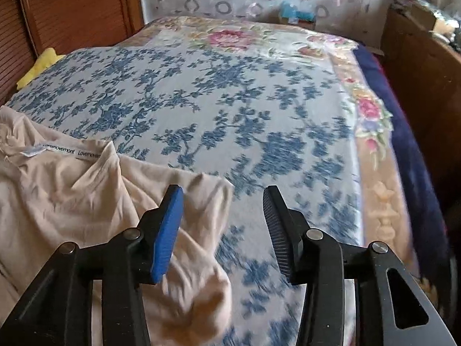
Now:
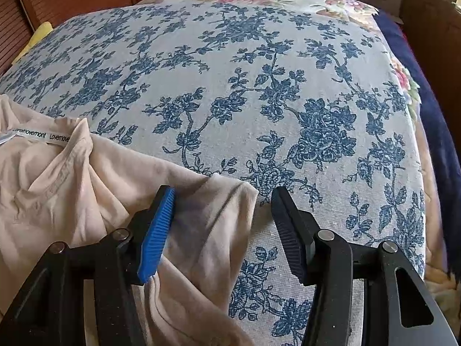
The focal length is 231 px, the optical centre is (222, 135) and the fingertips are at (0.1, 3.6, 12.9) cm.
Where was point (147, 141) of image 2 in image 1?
[157, 160]
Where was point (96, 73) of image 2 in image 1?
[111, 106]
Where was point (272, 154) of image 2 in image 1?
[242, 169]
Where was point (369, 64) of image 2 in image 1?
[324, 103]
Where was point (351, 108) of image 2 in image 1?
[302, 138]
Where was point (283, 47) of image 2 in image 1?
[256, 93]
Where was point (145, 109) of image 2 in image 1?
[154, 137]
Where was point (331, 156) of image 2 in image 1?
[283, 170]
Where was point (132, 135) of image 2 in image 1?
[145, 155]
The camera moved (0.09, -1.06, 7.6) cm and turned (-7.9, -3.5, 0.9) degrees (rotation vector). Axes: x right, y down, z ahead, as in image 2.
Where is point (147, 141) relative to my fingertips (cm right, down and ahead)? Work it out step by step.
In image 1: (157, 160)
Lens distortion: small
With the camera's turn undone = (157, 160) rotated by (7.9, 3.5, -0.9) degrees = (172, 129)
Shift in x = 172 - 147 = 25 px
Pixels from centre = 172 - 222 = -50 px
Depth = (focal length · move right - pixels from centre · move ahead) / shift = (231 · 0.09 - (-50) · 7.6) / 25 = (20.79 - (-380)) / 25 = 400.79 / 25 = 16.0 cm
Right of the camera ≈ -5.4 cm
Down from the camera ≈ 0.4 cm
From the fingertips = (right, down, depth) - fingertips = (-5.4, 0.4, 16.0) - (0.1, 3.6, 12.9) = (-5.5, -3.2, 3.1) cm
Is that point where the fingertips would close? no
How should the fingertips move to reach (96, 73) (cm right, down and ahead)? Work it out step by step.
In image 1: (111, 106)
Lens distortion: too large to triangulate
Depth ≈ 22.7 cm
Right of the camera ≈ -14.3 cm
Down from the camera ≈ -7.1 cm
From the fingertips = (right, down, depth) - fingertips = (-14.3, -7.1, 22.7) - (0.1, 3.6, 12.9) = (-14.4, -10.7, 9.8) cm
Is that point where the fingertips would close? no
